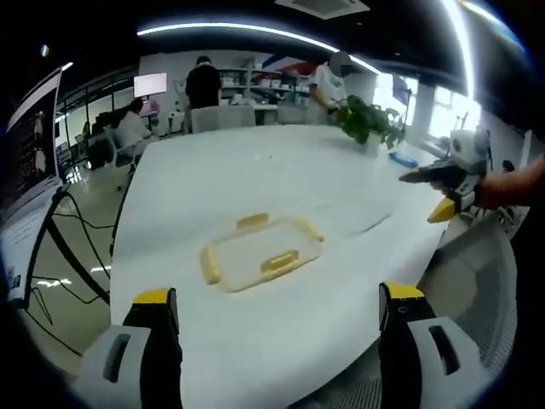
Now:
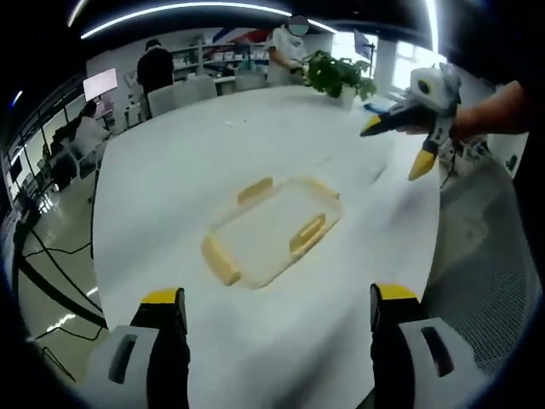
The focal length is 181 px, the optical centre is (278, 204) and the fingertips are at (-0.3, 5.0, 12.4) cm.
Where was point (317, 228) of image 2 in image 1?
[288, 260]
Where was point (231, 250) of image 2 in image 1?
[220, 261]
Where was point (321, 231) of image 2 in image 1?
[293, 264]
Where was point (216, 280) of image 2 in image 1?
[202, 280]
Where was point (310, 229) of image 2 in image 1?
[280, 259]
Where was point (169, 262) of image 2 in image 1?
[173, 259]
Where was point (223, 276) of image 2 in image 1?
[208, 278]
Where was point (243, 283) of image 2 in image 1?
[220, 285]
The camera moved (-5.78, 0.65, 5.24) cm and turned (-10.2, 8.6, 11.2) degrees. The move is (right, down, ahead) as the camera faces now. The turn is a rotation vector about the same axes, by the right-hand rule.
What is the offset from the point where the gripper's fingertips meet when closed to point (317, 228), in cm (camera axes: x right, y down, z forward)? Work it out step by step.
Same point in image 1: (288, 260)
Lens distortion: small
Without the rotation = (288, 260) rotated by (10.2, -8.6, -11.2) degrees = (268, 226)
Parallax in x = 268 − 317 = -49 px
Pixels from centre = 268 − 278 = -10 px
Depth = (focal length × move right − pixels from centre × move ahead) / parallax = (181 × (-5.78) − (-10) × 5.24) / (-49) = (-1046.18 − (-52.4)) / (-49) = -993.78 / (-49) = 20.3 cm
Right of the camera = (x − centre x) × depth / focal length = (317 − 278) × 20.3 / 181 = 4.4 cm
Down from the camera = (y − centre y) × depth / focal length = (228 − 204) × 20.3 / 181 = 2.7 cm
From the fingertips = (right, down, depth) − fingertips = (4.4, 2.7, 20.3) − (-0.3, 5.0, 12.4) = (4.7, -2.3, 7.9) cm
Between the fingers? no
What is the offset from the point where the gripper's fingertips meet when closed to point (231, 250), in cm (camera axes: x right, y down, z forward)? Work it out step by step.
Same point in image 1: (220, 261)
Lens distortion: small
Without the rotation = (220, 261) rotated by (10.2, -8.6, -11.2) degrees = (201, 242)
Parallax in x = 201 − 231 = -30 px
Pixels from centre = 201 − 278 = -77 px
Depth = (focal length × move right − pixels from centre × move ahead) / parallax = (181 × (-5.78) − (-77) × 5.24) / (-30) = (-1046.18 − (-403.48)) / (-30) = -642.7 / (-30) = 21.4 cm
Right of the camera ≈ -5.7 cm
Down from the camera ≈ 5.6 cm
From the fingertips = (right, down, depth) − fingertips = (-5.7, 5.6, 21.4) − (-0.3, 5.0, 12.4) = (-5.4, 0.6, 9.0) cm
Between the fingers? no
